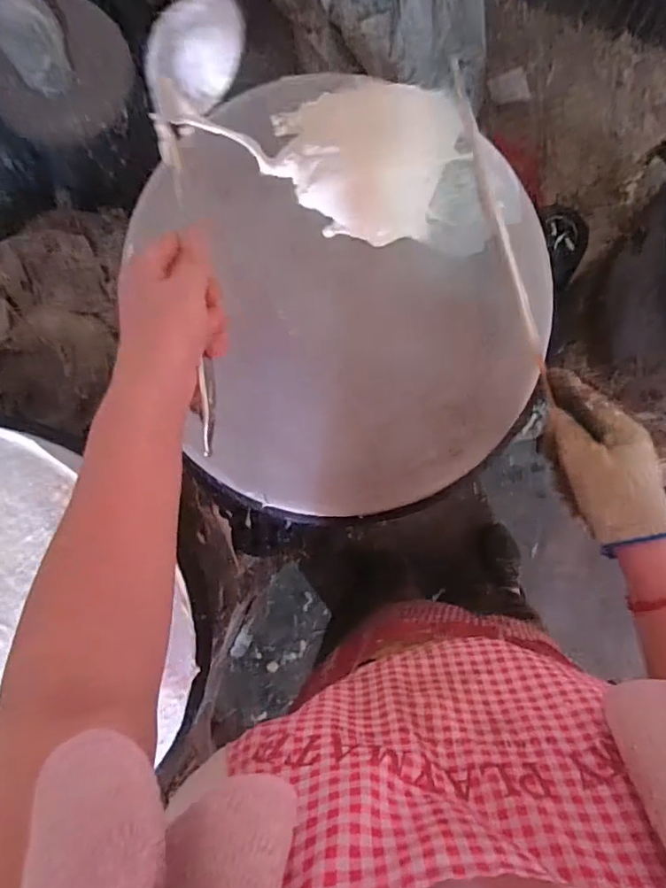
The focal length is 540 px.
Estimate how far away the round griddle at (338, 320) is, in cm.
47.1
